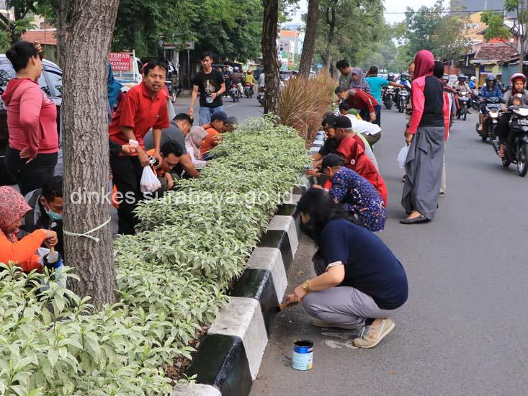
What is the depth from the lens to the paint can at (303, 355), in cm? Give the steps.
Edges: (302, 339), (302, 370)
Actual size parallel to the image plane ~ 18.1 cm
Size in pixels = 370 - 339 = 31 px
Focal length ~ 690 px
Depth = focal length * actual size / size in pixels = 690 * 18.1 / 31 = 402.9 cm
